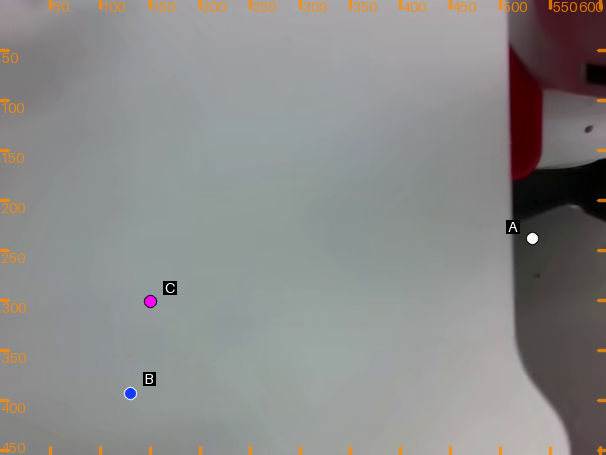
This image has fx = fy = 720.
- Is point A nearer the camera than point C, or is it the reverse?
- Point C
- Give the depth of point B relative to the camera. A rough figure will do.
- 27 cm
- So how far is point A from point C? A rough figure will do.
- 86 cm
